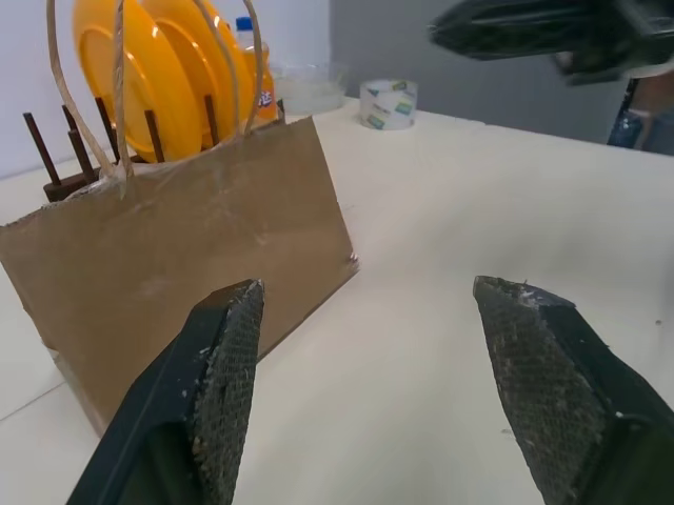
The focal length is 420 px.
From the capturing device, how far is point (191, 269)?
0.22m

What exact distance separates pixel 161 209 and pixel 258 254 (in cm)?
6.6

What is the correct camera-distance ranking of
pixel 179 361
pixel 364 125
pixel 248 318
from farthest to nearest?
pixel 364 125 > pixel 248 318 > pixel 179 361

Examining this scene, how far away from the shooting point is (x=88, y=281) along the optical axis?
184 mm

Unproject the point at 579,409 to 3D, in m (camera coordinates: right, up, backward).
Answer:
(0.037, -0.024, -0.063)

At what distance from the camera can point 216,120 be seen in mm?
469

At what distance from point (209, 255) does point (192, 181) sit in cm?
4.1

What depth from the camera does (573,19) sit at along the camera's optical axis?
0.17 m

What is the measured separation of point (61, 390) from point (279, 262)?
0.15 meters

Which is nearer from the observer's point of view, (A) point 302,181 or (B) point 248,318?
(B) point 248,318

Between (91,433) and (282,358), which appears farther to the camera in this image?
(282,358)

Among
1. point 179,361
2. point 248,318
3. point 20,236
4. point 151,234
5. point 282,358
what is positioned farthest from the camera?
point 282,358

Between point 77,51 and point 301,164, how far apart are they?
32.9 centimetres

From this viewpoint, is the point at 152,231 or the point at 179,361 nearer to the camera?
the point at 179,361

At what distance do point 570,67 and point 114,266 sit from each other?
0.764ft

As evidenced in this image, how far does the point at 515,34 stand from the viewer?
18.1 cm

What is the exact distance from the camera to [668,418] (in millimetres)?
58

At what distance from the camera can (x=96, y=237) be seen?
184 millimetres

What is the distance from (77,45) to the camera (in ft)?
1.39

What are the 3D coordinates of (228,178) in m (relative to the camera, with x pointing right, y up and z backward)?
(-0.061, 0.042, -0.233)

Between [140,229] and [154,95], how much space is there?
0.25m

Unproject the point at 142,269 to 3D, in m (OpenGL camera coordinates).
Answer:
(-0.094, -0.008, -0.200)

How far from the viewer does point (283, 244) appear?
0.882ft
